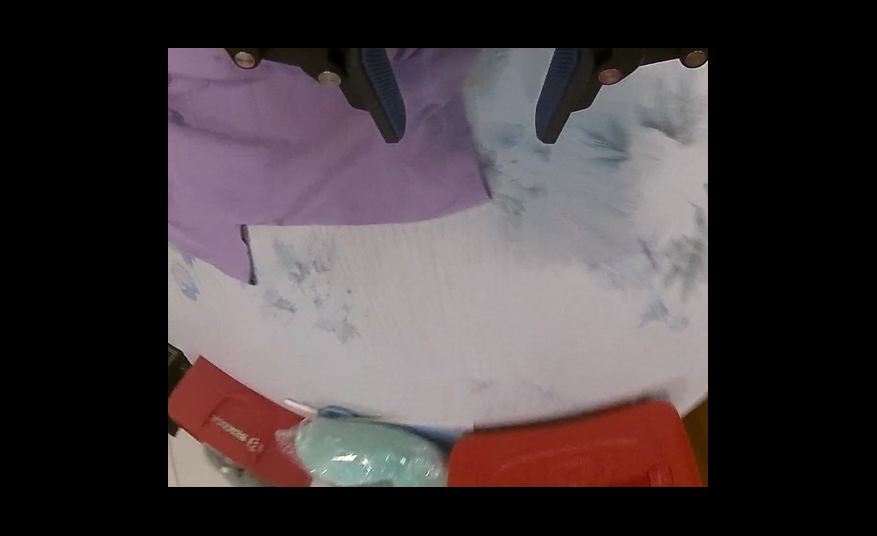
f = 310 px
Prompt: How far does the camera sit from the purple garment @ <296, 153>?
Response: 7.5 inches

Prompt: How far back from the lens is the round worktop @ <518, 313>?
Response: 9.5 inches

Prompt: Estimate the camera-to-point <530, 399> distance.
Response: 12.5 inches

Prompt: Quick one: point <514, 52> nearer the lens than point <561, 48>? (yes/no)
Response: no

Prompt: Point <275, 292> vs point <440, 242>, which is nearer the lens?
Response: point <440, 242>

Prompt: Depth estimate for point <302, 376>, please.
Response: 14.3 inches

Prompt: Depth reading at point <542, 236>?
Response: 7.9 inches

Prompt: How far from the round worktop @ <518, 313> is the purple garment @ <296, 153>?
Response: 8.3 inches

